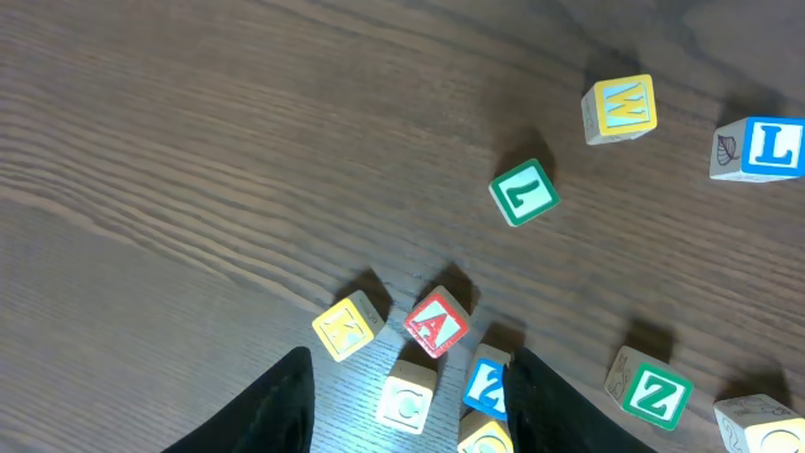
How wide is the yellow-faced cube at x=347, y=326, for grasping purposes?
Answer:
0.04 m
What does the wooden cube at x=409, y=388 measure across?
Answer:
0.03 m
